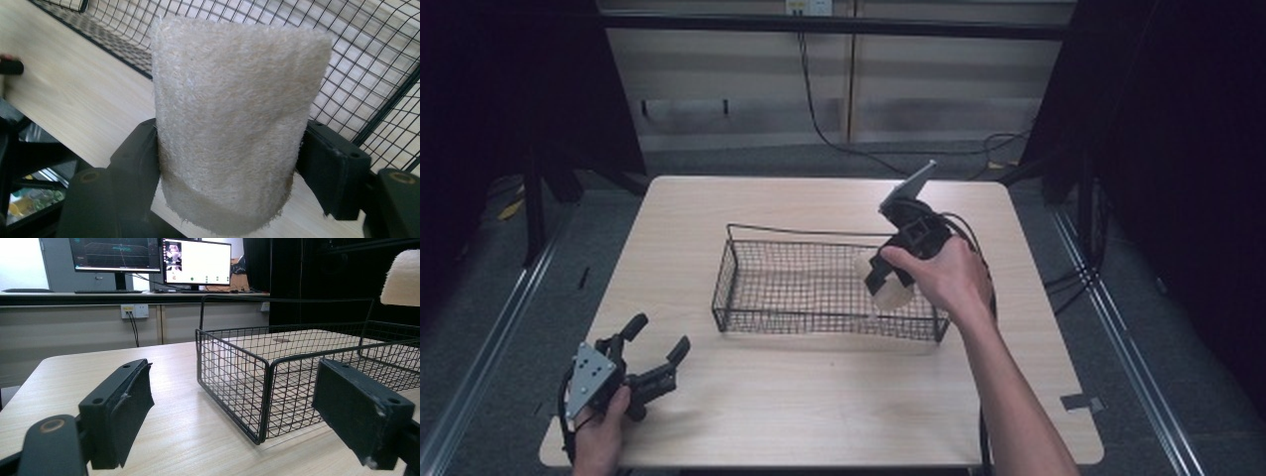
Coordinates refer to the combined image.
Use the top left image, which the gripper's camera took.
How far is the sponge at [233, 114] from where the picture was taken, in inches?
2.3 inches

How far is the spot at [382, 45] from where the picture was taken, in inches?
7.6 inches

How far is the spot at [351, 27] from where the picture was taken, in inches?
7.8 inches

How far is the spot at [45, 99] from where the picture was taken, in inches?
13.2 inches

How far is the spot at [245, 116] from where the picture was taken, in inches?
2.3 inches

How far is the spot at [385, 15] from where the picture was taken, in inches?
7.4 inches

